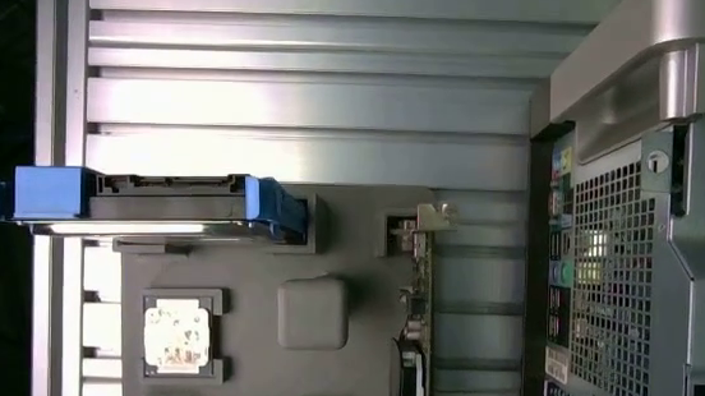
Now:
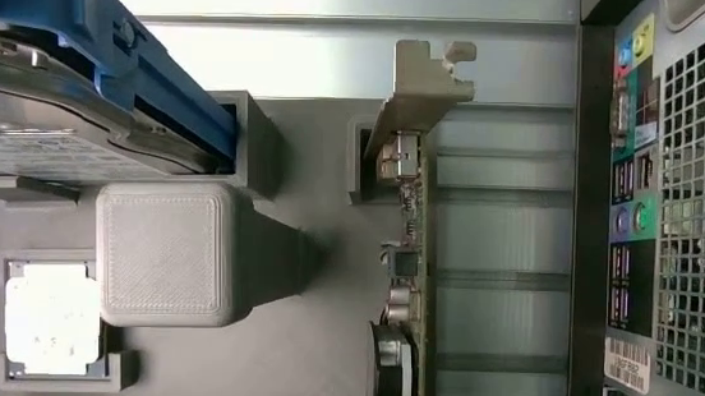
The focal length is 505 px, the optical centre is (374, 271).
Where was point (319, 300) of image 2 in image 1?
[356, 323]
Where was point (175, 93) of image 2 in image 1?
[290, 214]
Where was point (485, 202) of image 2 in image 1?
[468, 255]
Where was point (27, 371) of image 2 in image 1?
[158, 371]
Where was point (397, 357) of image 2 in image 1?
[413, 361]
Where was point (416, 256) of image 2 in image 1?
[425, 302]
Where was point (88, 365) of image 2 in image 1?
[200, 367]
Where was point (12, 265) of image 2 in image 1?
[148, 299]
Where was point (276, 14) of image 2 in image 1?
[325, 126]
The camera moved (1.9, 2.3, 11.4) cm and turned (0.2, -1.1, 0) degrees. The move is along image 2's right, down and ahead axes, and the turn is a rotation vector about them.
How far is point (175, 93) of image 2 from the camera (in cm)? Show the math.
In image 1: (290, 214)
Lens distortion: small
Corrected for the turn = (290, 214) rotated by (-0.2, 1.1, 0) degrees = (300, 216)
Parallax in x = 300 - 175 = 125 px
Pixels from centre = 300 - 374 = -74 px
Depth = (focal length * move right - pixels from centre * move ahead) / parallax = (505 * 1.9 - (-74) * 11.4) / 125 = (959.5 - (-843.6)) / 125 = 1803.1 / 125 = 14.4 cm
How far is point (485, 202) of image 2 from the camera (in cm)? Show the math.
In image 1: (468, 255)
Lens distortion: small
Corrected for the turn = (468, 255) rotated by (-0.2, 1.1, 0) degrees = (478, 257)
Parallax in y = 257 - 202 = 55 px
Pixels from centre = 257 - 271 = -14 px
Depth = (focal length * move down - pixels from centre * move ahead) / parallax = (505 * 2.3 - (-14) * 11.4) / 55 = (1161.5 - (-159.6)) / 55 = 1321.1 / 55 = 24.0 cm
